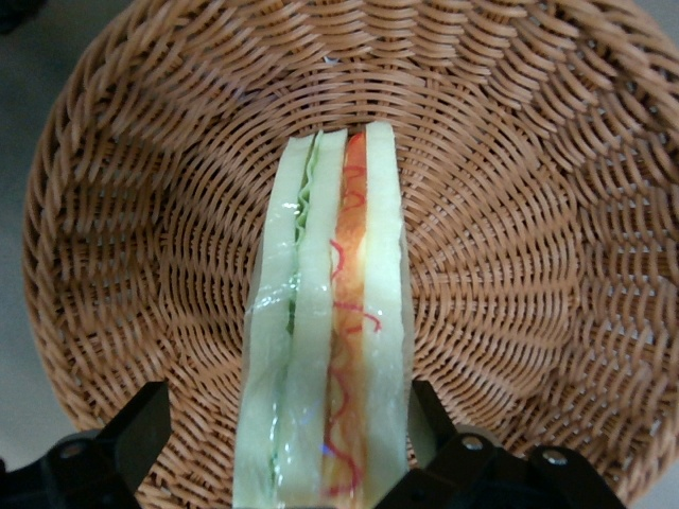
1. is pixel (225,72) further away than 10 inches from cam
no
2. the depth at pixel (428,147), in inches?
The depth is 7.4 inches.
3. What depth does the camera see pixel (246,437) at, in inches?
It's about 4.6 inches away.
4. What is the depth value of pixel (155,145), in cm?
Close to 18.6 centimeters.
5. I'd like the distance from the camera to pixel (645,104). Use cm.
It's 14.5 centimeters away.
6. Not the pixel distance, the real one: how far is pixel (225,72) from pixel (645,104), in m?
Just about 0.162 meters.
